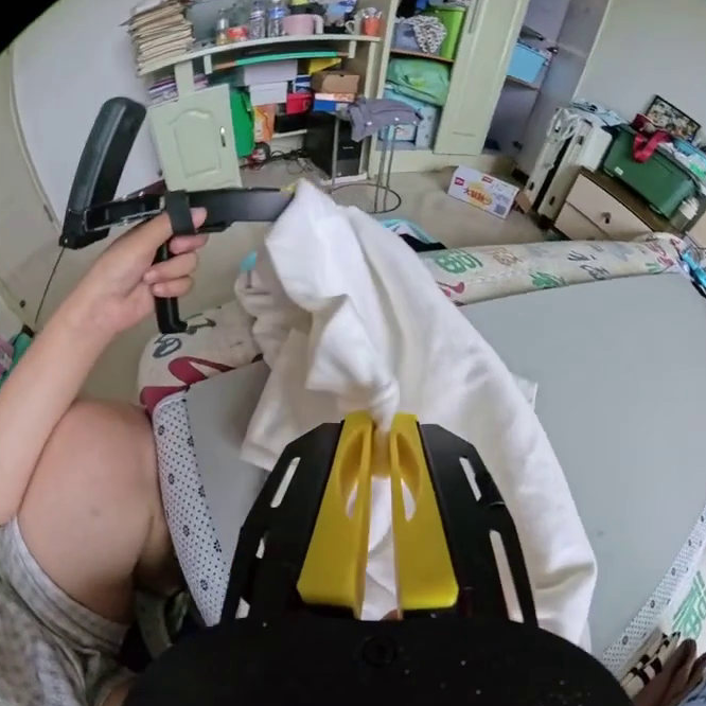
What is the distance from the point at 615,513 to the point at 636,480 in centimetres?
7.3

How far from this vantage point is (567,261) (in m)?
0.606

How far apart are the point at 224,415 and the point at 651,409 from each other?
24.57 inches

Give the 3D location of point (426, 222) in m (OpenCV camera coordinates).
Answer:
(0.389, -0.743, 1.585)

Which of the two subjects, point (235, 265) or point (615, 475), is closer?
point (615, 475)

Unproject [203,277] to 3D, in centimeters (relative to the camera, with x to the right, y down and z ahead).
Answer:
(-71.6, -38.7, 135.1)

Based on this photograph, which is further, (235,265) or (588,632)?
(235,265)

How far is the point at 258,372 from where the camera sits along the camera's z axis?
33.4 centimetres

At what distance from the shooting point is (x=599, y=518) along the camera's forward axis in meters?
0.229

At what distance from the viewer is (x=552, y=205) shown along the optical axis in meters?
1.559

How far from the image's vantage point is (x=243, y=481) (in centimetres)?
26.5

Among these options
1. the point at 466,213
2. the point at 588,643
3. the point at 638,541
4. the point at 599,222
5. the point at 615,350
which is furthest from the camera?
the point at 466,213

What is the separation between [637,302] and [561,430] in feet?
1.560

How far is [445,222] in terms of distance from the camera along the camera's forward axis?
1602 millimetres

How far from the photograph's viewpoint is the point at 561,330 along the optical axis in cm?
39.3

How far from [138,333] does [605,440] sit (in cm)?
159.3

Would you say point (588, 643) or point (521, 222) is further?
point (521, 222)

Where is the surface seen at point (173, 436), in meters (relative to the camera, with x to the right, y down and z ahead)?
(-0.205, 0.083, 0.295)

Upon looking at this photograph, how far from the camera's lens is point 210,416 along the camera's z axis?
0.306 meters

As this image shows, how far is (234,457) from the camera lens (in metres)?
0.278

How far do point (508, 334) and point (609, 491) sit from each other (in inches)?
9.73

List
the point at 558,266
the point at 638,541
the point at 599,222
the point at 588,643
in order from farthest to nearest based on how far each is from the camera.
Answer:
the point at 599,222
the point at 558,266
the point at 638,541
the point at 588,643

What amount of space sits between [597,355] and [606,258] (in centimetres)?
54.0
